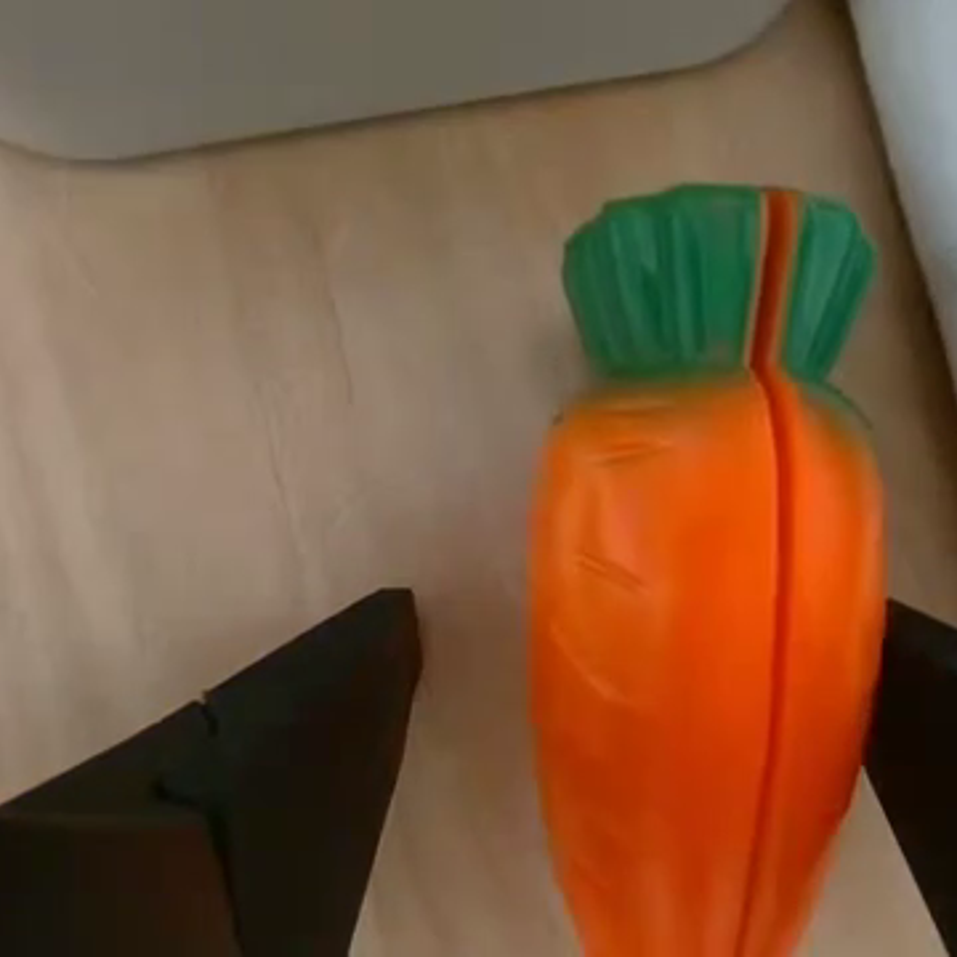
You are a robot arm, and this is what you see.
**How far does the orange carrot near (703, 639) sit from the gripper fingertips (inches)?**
1.5

